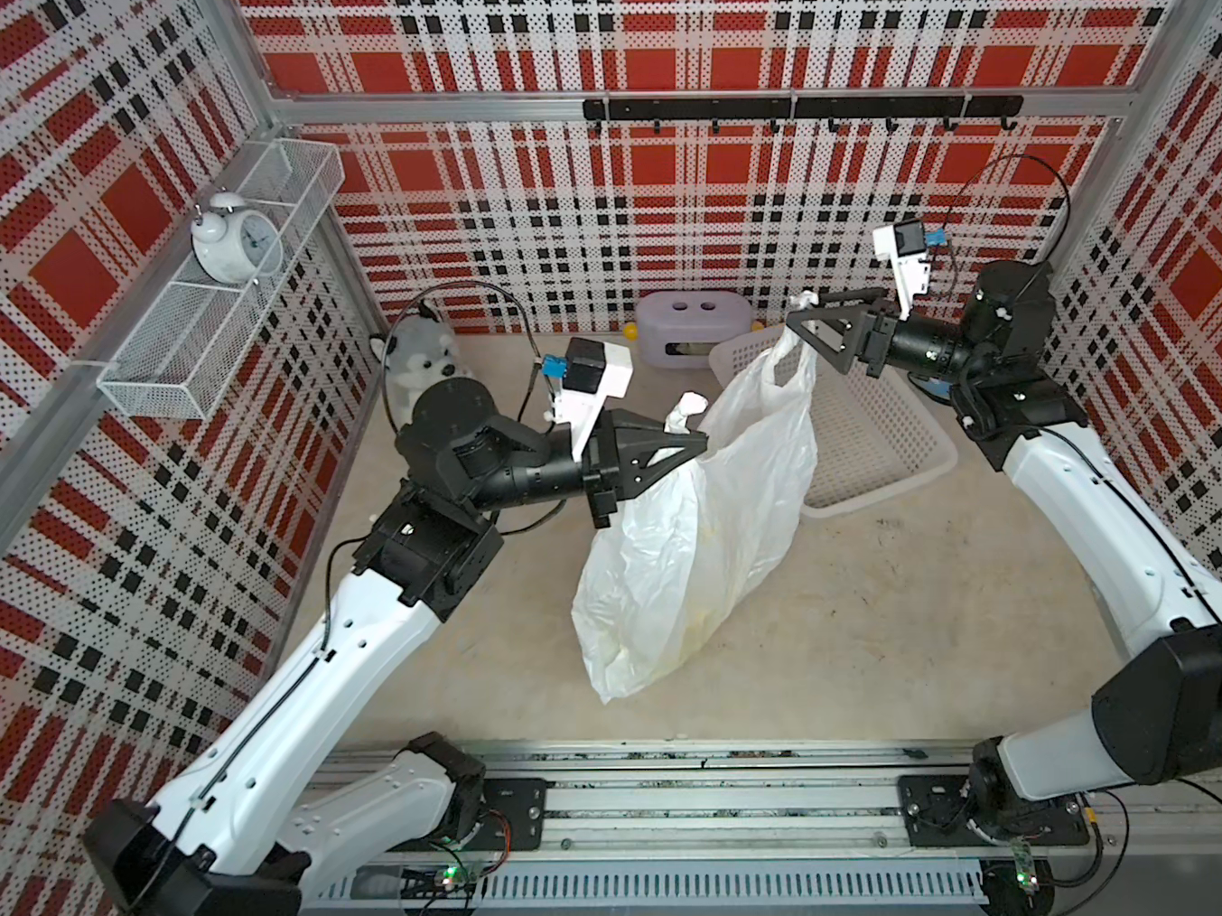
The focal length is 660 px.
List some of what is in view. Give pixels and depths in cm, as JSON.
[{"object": "white alarm clock", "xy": [236, 244], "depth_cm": 70.8}, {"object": "metal base rail", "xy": [696, 833], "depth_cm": 74.3}, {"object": "white wire mesh shelf", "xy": [177, 362], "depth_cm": 69.2}]
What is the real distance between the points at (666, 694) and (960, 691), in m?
0.376
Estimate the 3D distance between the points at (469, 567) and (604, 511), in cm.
10.9
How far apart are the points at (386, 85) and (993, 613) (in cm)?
110.1
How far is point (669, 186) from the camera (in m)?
1.044
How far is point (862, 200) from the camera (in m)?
1.075
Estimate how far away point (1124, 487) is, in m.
0.504
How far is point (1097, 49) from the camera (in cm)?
87.7
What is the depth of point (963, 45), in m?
0.876
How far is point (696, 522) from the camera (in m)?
0.594
